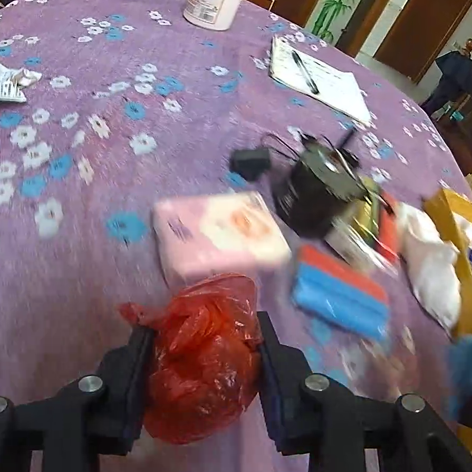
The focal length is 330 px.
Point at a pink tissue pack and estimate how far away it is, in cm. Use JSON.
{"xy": [208, 236], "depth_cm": 19.5}
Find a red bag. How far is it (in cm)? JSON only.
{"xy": [205, 367], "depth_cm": 9.2}
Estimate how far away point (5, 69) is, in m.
0.256
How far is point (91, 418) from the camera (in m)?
0.068
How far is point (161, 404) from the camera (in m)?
0.089
